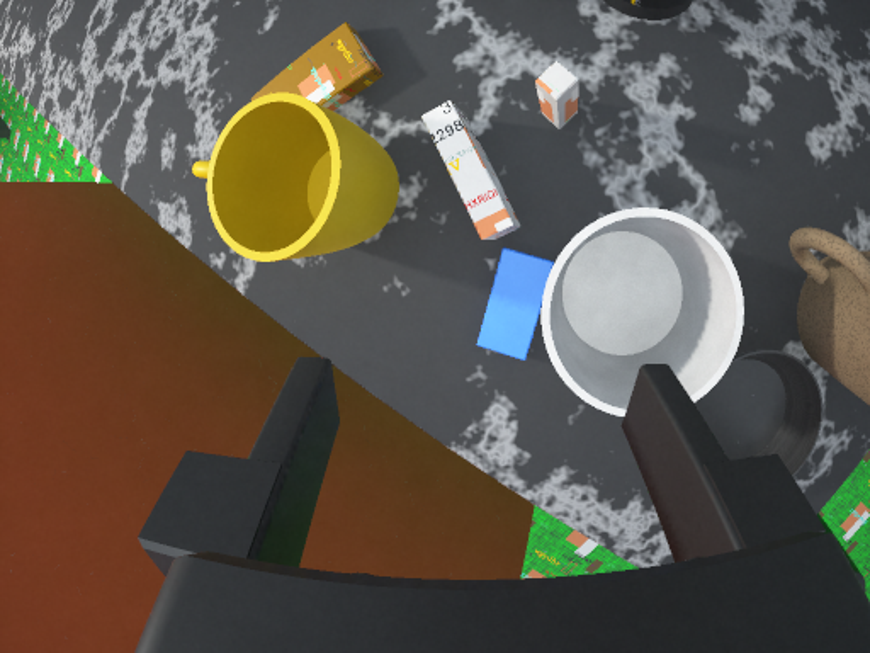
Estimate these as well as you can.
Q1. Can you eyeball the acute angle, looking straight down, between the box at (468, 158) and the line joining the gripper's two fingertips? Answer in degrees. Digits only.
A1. 63

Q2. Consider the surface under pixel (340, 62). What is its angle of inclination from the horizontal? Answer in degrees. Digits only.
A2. 0

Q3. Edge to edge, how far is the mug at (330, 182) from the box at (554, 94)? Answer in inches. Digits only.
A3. 3.4

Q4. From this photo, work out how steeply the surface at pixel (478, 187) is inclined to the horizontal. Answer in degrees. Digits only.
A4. 0

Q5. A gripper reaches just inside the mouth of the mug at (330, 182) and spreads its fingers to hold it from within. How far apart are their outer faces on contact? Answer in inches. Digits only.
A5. 2.8

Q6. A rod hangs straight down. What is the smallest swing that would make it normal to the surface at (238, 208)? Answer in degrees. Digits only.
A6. 89

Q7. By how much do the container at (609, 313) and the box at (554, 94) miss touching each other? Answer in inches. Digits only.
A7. 2.2

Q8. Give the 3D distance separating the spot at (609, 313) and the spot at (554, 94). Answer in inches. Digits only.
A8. 4.7

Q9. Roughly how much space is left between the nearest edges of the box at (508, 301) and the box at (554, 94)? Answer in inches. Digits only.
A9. 2.8

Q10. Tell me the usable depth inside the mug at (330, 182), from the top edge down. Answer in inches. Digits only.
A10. 3.2

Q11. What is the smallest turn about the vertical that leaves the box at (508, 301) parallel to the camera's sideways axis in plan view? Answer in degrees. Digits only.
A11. 76

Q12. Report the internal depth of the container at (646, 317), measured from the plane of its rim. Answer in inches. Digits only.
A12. 2.9

